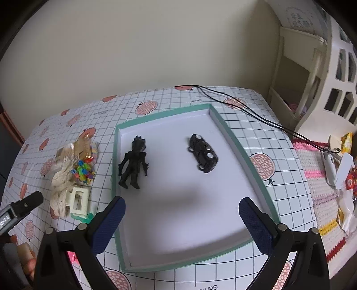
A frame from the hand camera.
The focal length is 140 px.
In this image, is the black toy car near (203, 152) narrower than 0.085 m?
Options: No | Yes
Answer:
Yes
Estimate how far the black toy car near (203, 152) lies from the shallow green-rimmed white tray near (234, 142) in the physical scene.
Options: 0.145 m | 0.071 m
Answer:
0.071 m
